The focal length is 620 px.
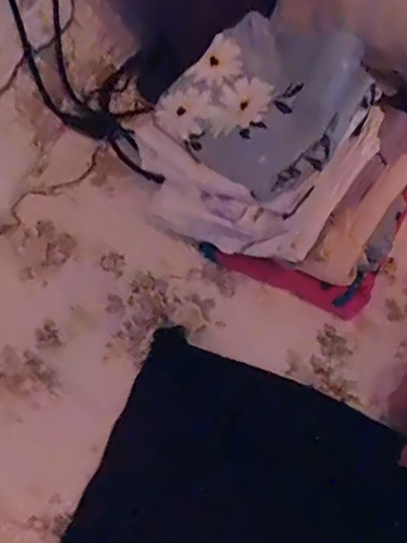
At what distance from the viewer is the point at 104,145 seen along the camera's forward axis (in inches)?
29.69

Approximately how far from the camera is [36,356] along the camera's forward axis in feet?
2.115

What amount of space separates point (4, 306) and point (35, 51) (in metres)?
0.268

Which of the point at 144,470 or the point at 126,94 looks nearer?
the point at 144,470

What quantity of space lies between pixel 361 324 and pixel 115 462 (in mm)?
277

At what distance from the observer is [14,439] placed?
608 millimetres

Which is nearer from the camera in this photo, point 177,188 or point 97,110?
point 177,188

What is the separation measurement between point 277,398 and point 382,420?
103 mm

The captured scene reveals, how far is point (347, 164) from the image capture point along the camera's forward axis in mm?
548

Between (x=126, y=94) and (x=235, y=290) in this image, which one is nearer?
(x=235, y=290)

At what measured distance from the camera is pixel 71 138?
2.485 feet

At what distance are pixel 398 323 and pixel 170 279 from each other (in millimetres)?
240

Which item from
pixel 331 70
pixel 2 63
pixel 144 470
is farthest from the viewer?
pixel 2 63

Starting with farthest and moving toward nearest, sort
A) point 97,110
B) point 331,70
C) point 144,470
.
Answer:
point 97,110 > point 144,470 > point 331,70

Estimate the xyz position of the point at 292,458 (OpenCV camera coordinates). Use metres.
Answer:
(0.088, 0.185, 0.595)

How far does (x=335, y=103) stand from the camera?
0.520m

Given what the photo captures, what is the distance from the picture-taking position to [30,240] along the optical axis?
0.712 m

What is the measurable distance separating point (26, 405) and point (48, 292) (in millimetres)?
123

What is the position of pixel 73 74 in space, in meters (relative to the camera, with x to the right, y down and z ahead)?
(-0.141, -0.216, 0.717)

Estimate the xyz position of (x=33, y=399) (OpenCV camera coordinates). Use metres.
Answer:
(-0.167, 0.127, 0.625)

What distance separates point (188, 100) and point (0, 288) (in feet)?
0.943

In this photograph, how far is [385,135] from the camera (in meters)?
0.552

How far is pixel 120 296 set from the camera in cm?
66.0
